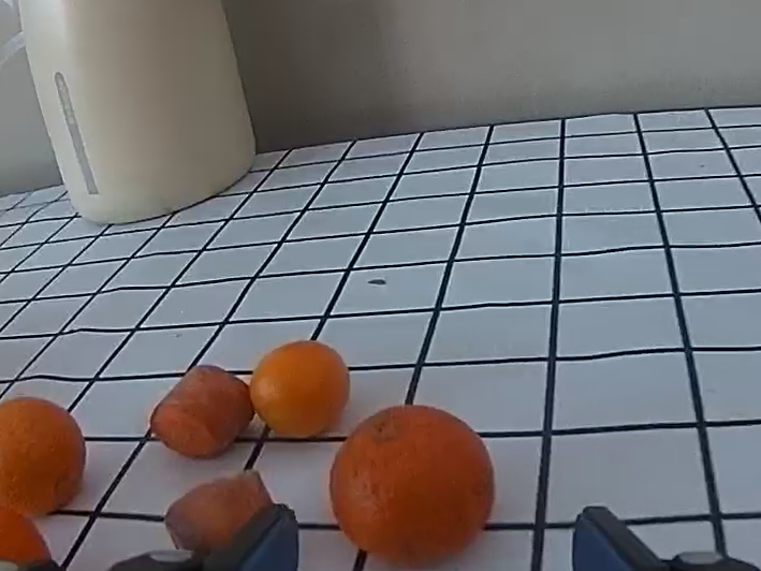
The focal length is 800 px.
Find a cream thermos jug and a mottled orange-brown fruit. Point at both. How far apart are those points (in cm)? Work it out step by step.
Cream thermos jug: at (123, 24), depth ≈ 42.3 cm
Mottled orange-brown fruit: at (410, 484), depth ≈ 19.3 cm
Offset in the image plane ≈ 28.4 cm
Depth offset = 42.3 - 19.3 = 23.0 cm
Straight-line distance = √(offset in the image plane² + depth offset²) = √(28.4² + 23.0²) = 36.5 cm
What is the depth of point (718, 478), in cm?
21.5
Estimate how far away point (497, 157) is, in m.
0.469
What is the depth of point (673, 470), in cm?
22.1
